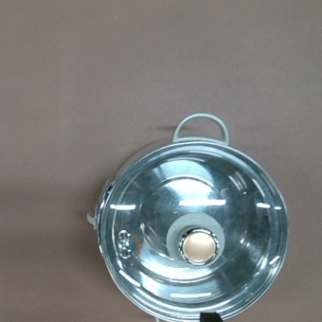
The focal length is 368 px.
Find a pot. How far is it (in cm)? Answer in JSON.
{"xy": [195, 241], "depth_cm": 43.7}
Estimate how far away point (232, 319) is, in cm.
61.7
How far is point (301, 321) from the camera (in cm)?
61.0
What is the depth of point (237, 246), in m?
0.565
